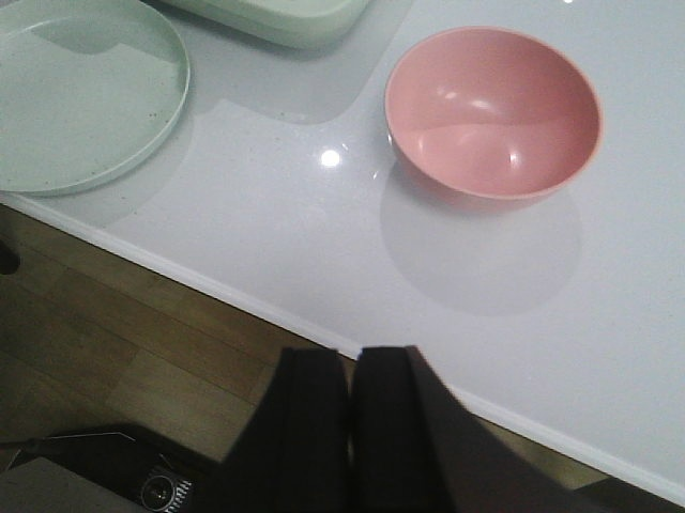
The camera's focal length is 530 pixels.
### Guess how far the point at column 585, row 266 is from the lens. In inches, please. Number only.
13.9

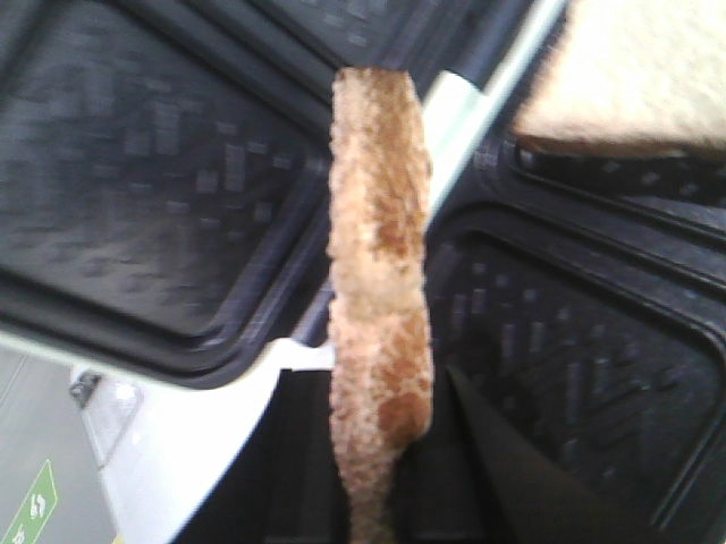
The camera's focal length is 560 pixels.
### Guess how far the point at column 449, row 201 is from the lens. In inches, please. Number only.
9.1

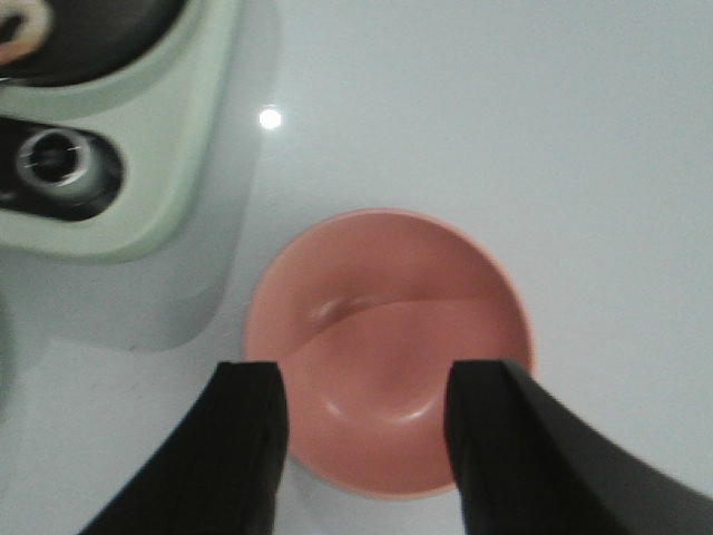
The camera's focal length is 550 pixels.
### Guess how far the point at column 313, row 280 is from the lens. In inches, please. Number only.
11.0

